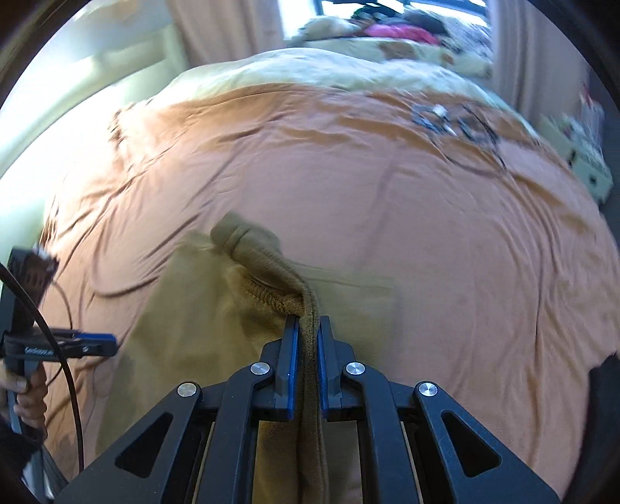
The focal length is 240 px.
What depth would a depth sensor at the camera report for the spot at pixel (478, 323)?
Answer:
0.183 m
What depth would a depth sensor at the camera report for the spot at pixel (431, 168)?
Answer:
0.362 m
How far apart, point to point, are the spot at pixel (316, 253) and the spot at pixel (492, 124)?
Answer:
0.609 m
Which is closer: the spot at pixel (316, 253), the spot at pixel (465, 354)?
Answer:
The spot at pixel (465, 354)
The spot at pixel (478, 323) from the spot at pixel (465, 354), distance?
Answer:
0.035 m
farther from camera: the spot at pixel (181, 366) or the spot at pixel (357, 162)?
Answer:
The spot at pixel (357, 162)
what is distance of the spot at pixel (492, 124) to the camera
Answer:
0.420 m
